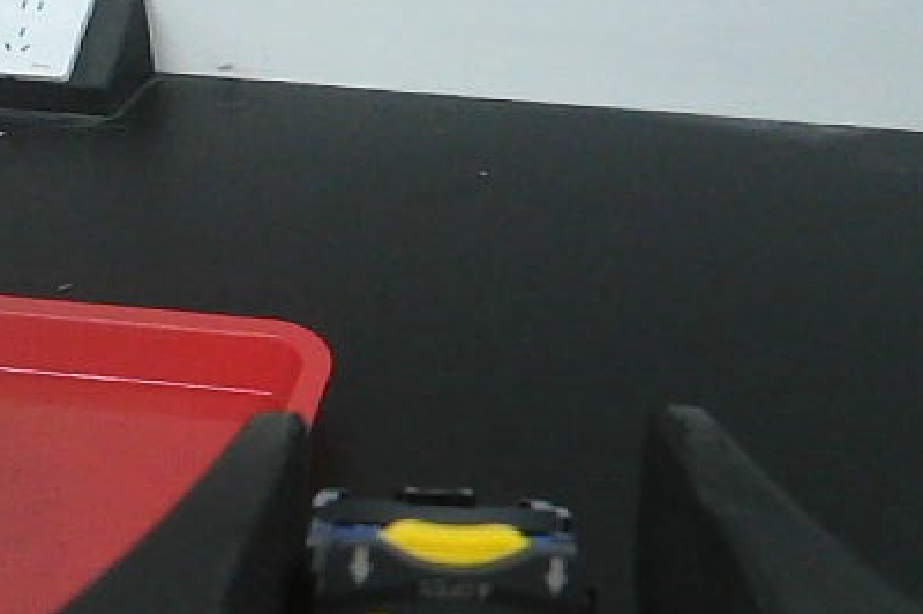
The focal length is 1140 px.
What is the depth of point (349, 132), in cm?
84.6
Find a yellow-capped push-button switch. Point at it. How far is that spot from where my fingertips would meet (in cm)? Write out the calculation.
Where the fingertips would meet: at (473, 495), depth ≈ 12.0 cm
Yellow-capped push-button switch: at (453, 545), depth ≈ 10.3 cm
Ahead = object depth - fingertip depth = 10.3 - 12.0 = -1.7 cm
Right of the fingertips ≈ -0.2 cm
Down from the fingertips ≈ 0.0 cm
Total distance = √(ahead² + right² + down²) = √((-1.7)² + (-0.2)² + 0.0²) = 1.7 cm
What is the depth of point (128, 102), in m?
0.874
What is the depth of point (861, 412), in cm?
58.6
